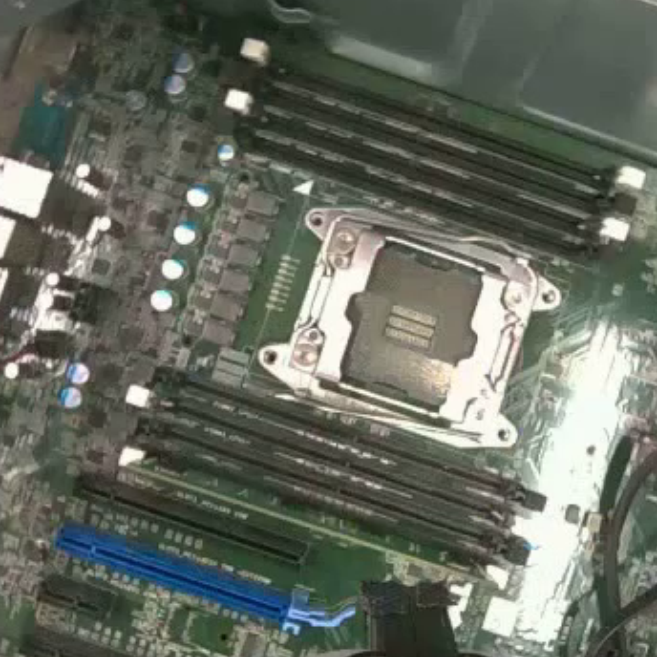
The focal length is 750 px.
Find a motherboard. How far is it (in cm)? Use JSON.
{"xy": [346, 325], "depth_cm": 30.2}
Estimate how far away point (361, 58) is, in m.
0.31
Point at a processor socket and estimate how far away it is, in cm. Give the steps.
Pixel: (411, 325)
Opposite edges: (309, 294), (517, 358)
Apparent span = sqrt((517 - 309)^2 + (358 - 294)^2) = 218 px
Physical span ≈ 8.7 cm
Depth = focal length * physical span / apparent span = 750 * 8.7 / 218 = 29.9 cm
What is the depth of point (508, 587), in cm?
29.8
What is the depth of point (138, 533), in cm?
29.7
